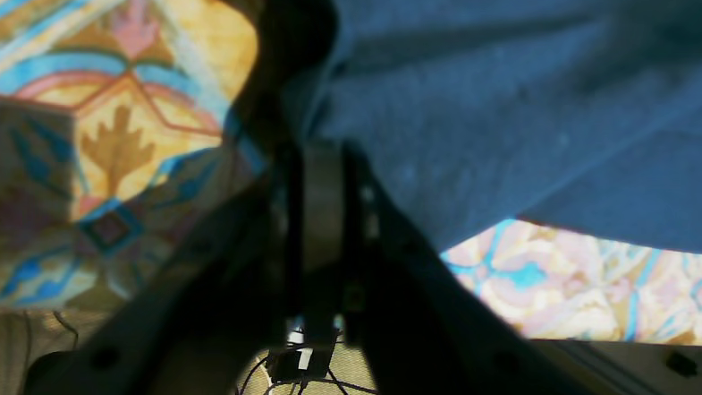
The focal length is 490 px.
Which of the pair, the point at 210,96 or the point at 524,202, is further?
the point at 524,202

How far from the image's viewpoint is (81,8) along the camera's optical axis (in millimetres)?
109

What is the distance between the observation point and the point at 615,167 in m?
0.17

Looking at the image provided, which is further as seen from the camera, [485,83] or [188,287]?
[485,83]

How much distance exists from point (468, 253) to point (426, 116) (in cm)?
5.5

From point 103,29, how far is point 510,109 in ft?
0.36

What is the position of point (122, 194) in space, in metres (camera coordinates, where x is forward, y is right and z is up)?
(0.122, -0.059, 0.001)

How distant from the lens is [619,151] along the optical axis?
0.17m

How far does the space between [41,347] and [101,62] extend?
937 mm

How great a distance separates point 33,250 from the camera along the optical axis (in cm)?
11.7

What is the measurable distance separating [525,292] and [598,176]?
51mm

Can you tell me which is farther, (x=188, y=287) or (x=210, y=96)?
(x=210, y=96)

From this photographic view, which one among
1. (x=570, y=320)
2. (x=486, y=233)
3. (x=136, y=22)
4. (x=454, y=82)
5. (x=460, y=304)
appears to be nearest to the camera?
(x=460, y=304)

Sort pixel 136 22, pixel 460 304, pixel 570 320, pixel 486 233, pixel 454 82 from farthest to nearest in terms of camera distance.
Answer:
1. pixel 570 320
2. pixel 486 233
3. pixel 454 82
4. pixel 136 22
5. pixel 460 304

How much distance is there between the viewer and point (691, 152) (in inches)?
7.07

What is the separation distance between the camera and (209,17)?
0.12 meters

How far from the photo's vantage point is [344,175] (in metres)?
0.10

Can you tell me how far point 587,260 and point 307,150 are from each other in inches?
5.48

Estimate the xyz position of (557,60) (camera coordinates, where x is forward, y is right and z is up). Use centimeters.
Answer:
(14.7, 6.0, 4.0)

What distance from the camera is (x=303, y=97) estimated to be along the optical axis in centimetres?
11.9

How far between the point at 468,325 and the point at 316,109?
7.1cm

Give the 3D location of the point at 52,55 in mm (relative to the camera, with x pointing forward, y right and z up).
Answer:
(109, -70, 33)

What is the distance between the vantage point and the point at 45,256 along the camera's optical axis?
0.12m
